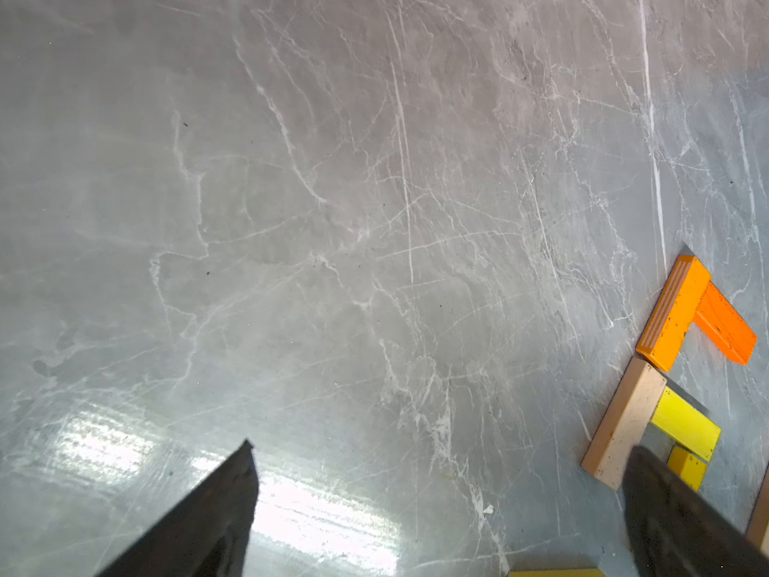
Query: What's the approach-axis offset to the block at [687, 284] from the fingertips? Give it in cm.
Result: 20.9 cm
Query: need to line the fingers up with the block at [687, 284], which way, left or right?
Result: right
